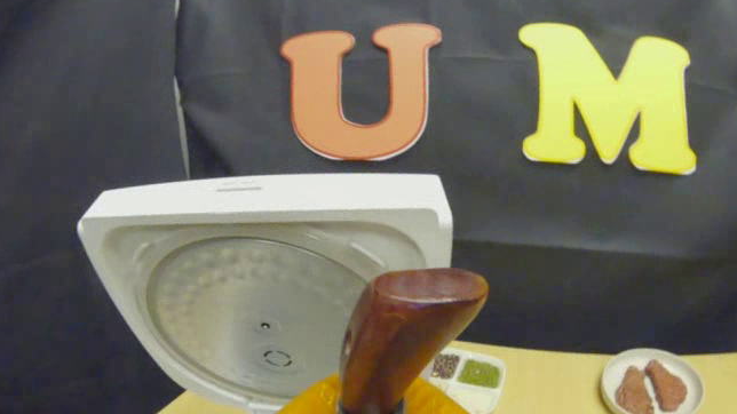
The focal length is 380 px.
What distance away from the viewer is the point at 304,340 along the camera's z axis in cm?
21.3

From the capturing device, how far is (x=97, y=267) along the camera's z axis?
17.2 cm

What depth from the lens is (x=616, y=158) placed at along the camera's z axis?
571 mm

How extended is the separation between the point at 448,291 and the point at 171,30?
33.82 inches

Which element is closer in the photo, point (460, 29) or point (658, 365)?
point (658, 365)

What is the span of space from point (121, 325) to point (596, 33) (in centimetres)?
130.8

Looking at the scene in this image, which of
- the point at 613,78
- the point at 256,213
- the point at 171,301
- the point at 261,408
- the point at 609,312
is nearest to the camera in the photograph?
the point at 256,213

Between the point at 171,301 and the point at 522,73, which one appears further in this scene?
the point at 522,73

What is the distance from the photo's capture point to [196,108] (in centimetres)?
69.4

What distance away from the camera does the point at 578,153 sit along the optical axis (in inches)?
23.58

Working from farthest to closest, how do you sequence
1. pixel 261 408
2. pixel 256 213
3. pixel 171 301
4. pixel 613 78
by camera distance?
pixel 613 78
pixel 261 408
pixel 171 301
pixel 256 213

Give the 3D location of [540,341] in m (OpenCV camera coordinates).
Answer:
(0.365, 0.315, 0.665)

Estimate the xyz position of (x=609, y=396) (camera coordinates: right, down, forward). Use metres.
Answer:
(0.372, 0.320, 0.399)

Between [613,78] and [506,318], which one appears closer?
[613,78]

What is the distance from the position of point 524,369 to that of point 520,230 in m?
0.292

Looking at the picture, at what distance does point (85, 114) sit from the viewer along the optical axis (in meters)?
0.634

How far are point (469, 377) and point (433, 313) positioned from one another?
0.538m

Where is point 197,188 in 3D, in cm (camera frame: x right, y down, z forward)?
(-9.1, -1.3, 18.2)

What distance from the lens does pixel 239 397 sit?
25.0cm

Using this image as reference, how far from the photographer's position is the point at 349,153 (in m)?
0.727

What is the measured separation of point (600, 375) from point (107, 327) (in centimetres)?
108.8

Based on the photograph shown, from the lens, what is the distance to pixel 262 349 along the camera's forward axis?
0.723 feet

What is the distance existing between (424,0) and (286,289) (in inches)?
27.59
